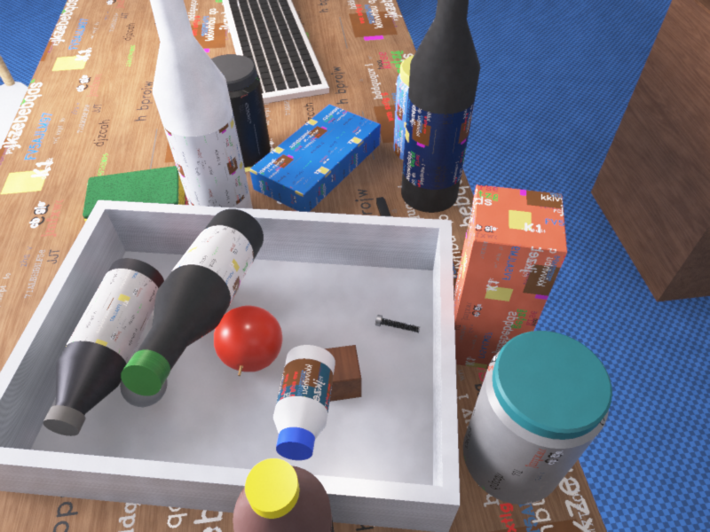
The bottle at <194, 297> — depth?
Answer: 45.8 centimeters
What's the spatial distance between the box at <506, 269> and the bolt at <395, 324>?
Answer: 17.5 centimeters
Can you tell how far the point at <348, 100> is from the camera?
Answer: 88.6 centimeters
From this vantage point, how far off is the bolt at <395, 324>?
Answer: 59.4 centimeters
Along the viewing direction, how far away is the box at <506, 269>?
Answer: 45.0 centimeters
